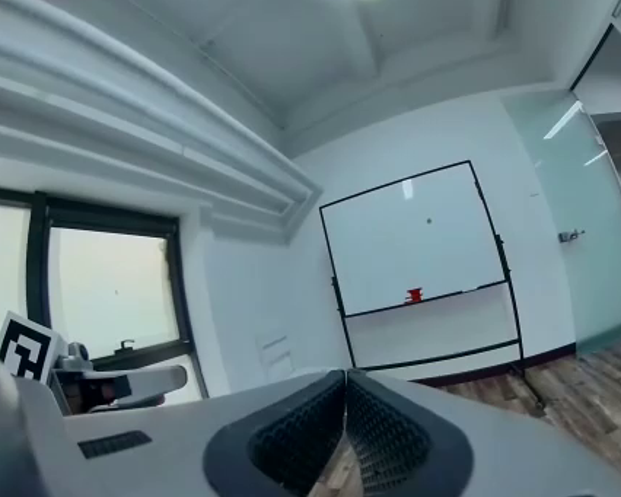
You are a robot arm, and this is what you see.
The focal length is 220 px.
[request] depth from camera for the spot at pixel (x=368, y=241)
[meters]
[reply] about 1.596 meters
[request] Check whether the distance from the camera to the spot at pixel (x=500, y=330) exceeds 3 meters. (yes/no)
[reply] no
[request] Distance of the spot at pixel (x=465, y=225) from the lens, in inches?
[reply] about 50.3 inches
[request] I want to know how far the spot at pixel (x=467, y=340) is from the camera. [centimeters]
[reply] about 142.9 centimeters
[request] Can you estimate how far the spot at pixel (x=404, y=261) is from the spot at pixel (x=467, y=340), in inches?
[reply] about 34.9 inches
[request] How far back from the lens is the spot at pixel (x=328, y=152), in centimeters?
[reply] about 221.8 centimeters
